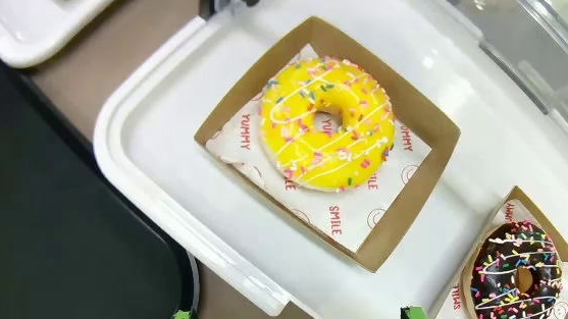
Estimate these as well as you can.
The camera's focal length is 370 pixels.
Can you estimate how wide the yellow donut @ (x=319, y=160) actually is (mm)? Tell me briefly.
The physical width of the yellow donut @ (x=319, y=160) comes out to 88 mm.

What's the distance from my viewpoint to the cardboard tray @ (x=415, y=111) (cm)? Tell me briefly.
Looking through the camera, the cardboard tray @ (x=415, y=111) is about 26.4 cm away.

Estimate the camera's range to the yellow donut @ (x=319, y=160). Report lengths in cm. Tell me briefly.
Measured from the camera, the yellow donut @ (x=319, y=160) is 22.6 cm away.

